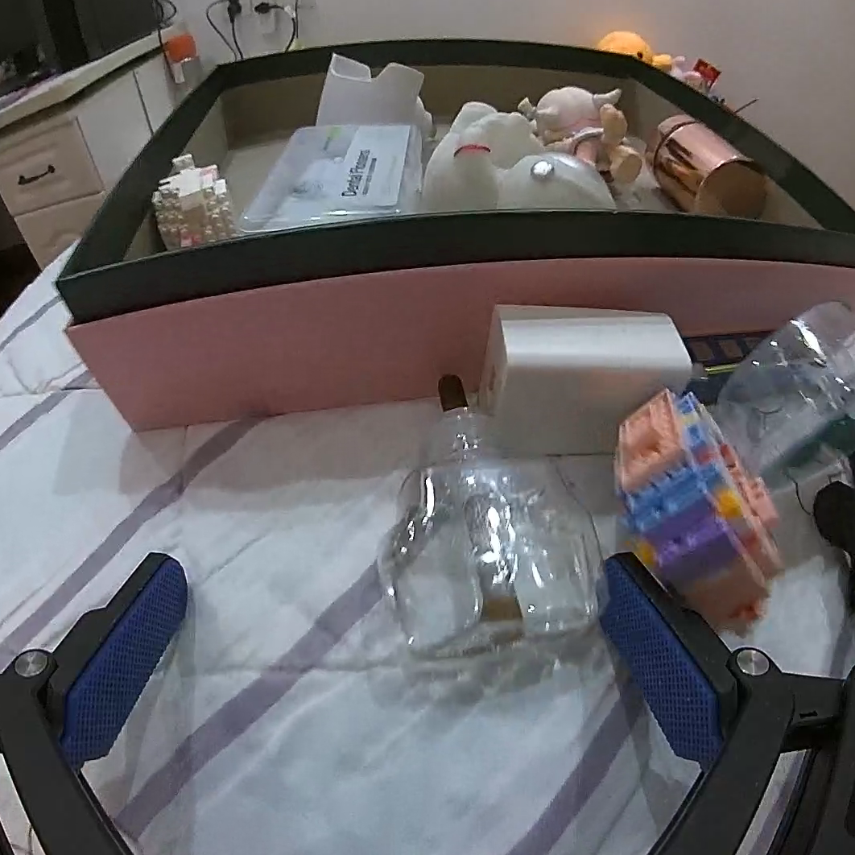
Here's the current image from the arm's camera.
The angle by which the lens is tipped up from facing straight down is 35°.
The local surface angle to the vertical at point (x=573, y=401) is 7°.
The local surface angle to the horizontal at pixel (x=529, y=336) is 3°.
